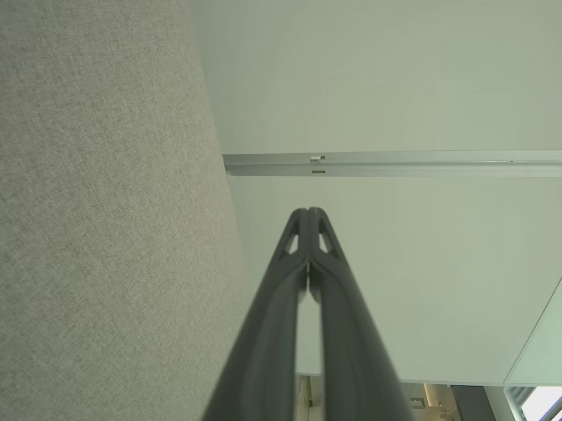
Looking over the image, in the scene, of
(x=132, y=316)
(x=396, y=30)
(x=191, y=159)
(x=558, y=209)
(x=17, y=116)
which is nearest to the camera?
(x=17, y=116)

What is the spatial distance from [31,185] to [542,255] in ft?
3.291

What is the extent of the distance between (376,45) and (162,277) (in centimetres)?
53.7

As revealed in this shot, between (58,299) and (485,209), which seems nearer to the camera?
(58,299)

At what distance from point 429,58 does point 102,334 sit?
0.635 meters

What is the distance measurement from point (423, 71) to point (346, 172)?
0.266m

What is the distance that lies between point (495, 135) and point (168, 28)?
0.641 metres

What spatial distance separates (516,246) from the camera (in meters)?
0.711

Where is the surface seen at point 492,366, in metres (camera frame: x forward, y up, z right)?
(0.928, -0.538, 0.721)

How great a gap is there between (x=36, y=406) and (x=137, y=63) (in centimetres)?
23.0

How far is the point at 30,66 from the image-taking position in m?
0.145

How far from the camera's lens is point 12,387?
0.141m

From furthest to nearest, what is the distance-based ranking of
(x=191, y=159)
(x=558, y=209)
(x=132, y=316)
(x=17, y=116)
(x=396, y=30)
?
(x=558, y=209)
(x=396, y=30)
(x=191, y=159)
(x=132, y=316)
(x=17, y=116)

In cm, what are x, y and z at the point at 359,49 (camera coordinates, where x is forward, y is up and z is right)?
(53.2, 31.0, 15.0)

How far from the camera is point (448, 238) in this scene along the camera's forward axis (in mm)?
737

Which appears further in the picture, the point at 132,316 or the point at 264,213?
the point at 264,213

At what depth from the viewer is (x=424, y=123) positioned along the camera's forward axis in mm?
589

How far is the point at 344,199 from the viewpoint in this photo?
73.0 cm

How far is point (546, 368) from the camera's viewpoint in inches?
34.72

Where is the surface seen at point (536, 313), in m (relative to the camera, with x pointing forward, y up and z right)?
(0.794, -0.310, 0.761)

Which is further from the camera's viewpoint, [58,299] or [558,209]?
[558,209]

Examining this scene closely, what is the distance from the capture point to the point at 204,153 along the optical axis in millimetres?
340

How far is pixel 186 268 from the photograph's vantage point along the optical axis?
0.982ft
